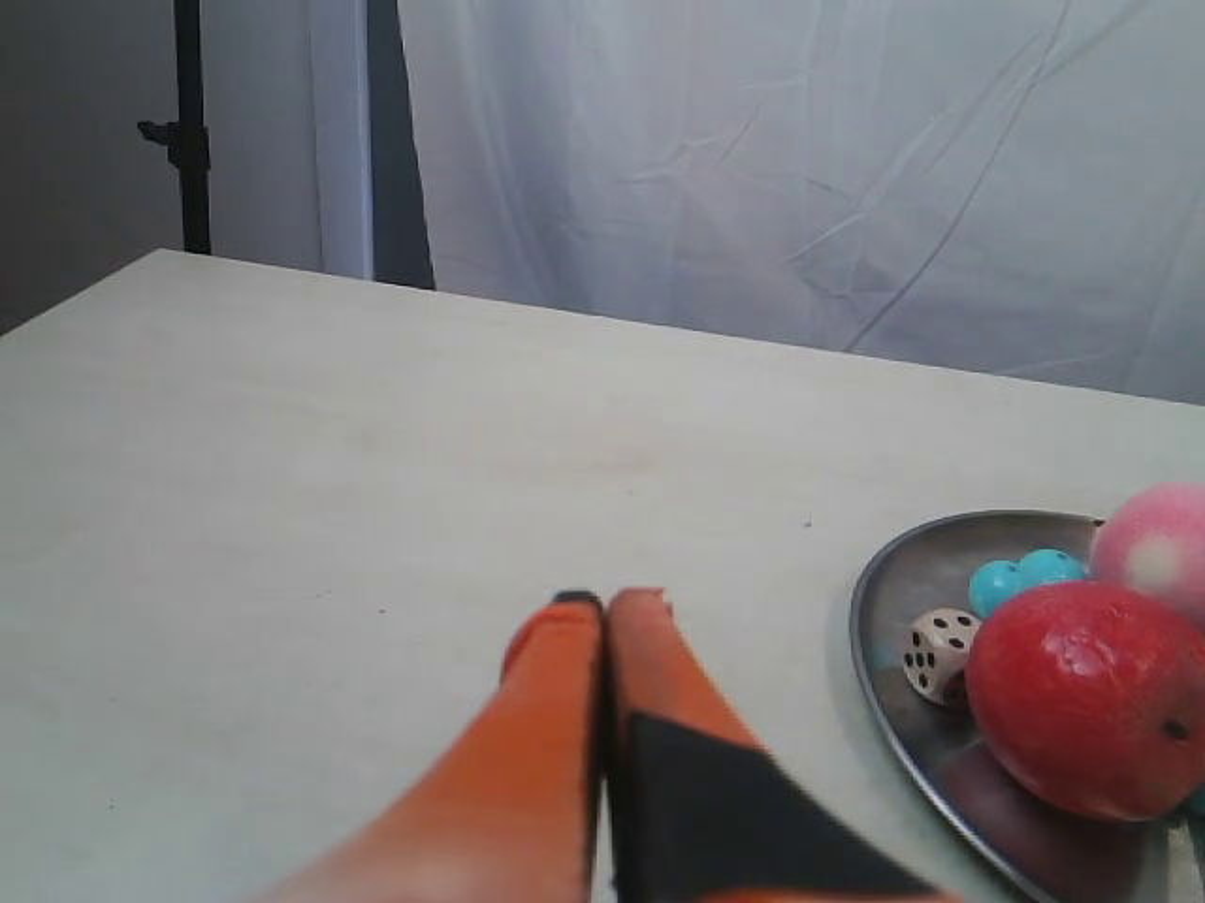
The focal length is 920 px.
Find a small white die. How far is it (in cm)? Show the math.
Pixel: (934, 653)
Edge pixels: (924, 697), (950, 609)
Size in the image = sqrt((950 - 924)^2 + (697 - 609)^2) = 92 px
True size: about 3.7 cm
Depth = focal length * true size / size in the image = 920 * 3.7 / 92 = 37.0 cm
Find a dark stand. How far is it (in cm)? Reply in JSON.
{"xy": [185, 134], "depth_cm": 80.3}
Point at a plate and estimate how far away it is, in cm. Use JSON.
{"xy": [895, 640], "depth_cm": 40.6}
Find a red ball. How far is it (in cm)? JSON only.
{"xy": [1083, 697], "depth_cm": 30.9}
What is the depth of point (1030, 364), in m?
0.78
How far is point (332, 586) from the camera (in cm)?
40.9
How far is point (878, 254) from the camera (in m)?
0.76
